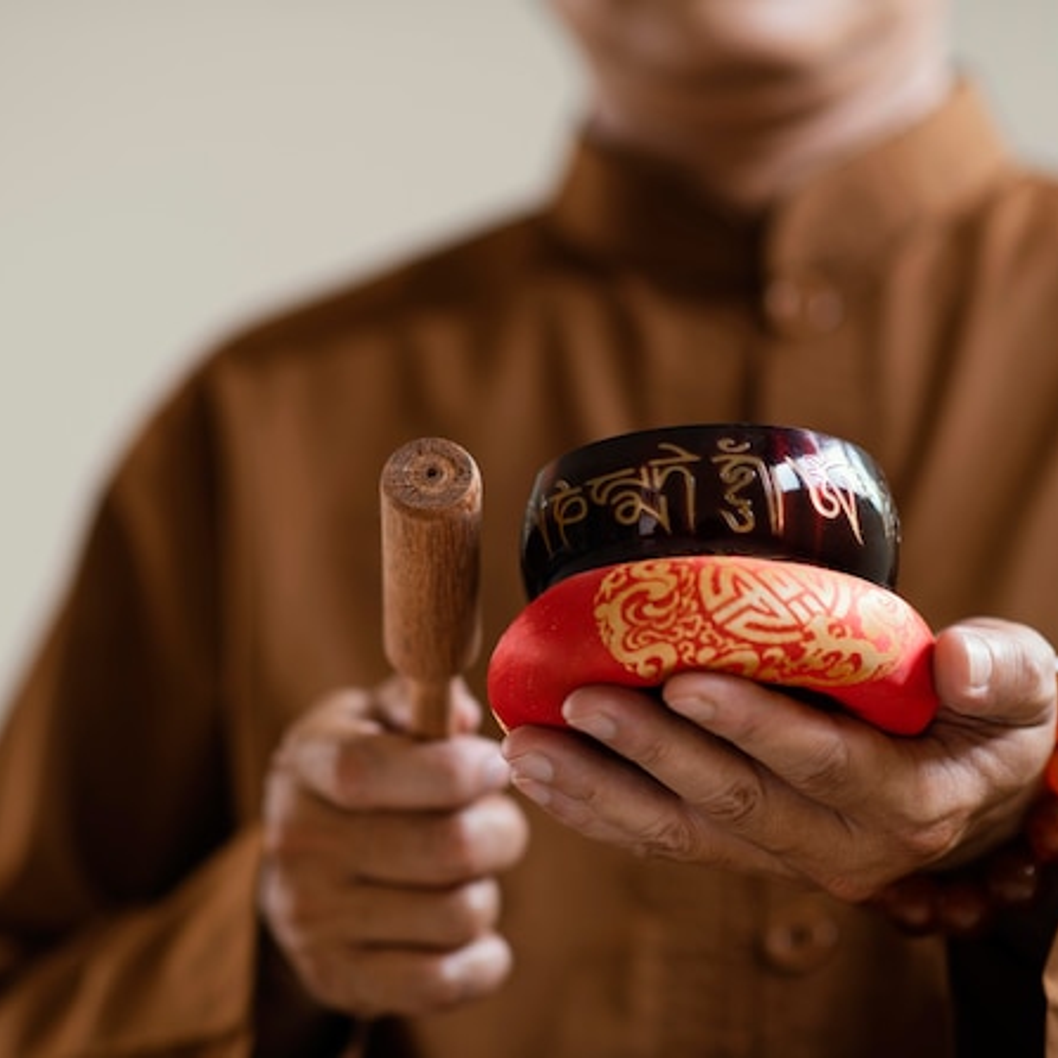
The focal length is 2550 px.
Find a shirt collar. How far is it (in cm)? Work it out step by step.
Pixel: (796, 221)
Edges: (564, 235), (1004, 169)
Apparent size = sqrt((1004 - 564)^2 + (235 - 169)^2) = 445 px
Actual size ≈ 16.6 cm
Distance = focal length * actual size / apparent size = 2550 * 16.6 / 445 = 95.1 cm
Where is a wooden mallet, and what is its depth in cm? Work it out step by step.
Pixel: (429, 571)
Edges: (429, 737), (431, 439)
Apparent size = sqrt((431 - 429)^2 + (737 - 439)^2) = 298 px
Actual size ≈ 7.2 cm
Distance = focal length * actual size / apparent size = 2550 * 7.2 / 298 = 61.6 cm
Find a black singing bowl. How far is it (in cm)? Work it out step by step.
Pixel: (711, 500)
Edges: (526, 505), (891, 500)
Apparent size = sqrt((891 - 526)^2 + (505 - 500)^2) = 365 px
Actual size ≈ 8.4 cm
Distance = focal length * actual size / apparent size = 2550 * 8.4 / 365 = 58.7 cm
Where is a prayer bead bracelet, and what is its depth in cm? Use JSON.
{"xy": [1035, 841], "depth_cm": 68.2}
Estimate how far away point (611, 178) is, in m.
0.978
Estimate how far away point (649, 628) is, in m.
0.571
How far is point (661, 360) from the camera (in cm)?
93.3
